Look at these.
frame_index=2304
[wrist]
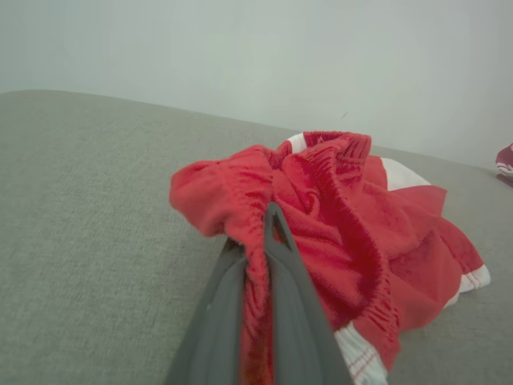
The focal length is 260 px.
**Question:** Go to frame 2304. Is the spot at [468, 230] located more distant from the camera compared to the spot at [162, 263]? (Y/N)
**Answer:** Y

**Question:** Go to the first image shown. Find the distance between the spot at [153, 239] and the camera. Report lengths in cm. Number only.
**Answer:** 18.5

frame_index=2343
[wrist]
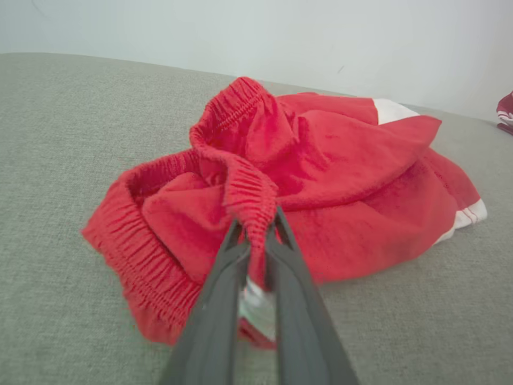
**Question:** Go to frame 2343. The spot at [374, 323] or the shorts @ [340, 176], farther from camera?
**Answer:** shorts @ [340, 176]

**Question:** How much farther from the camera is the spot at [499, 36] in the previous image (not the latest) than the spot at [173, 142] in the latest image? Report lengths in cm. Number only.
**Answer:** 30.0

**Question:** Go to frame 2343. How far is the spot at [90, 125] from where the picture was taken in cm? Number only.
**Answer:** 21.8

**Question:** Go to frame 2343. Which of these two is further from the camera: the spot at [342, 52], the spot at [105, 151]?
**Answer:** spot at [342, 52]

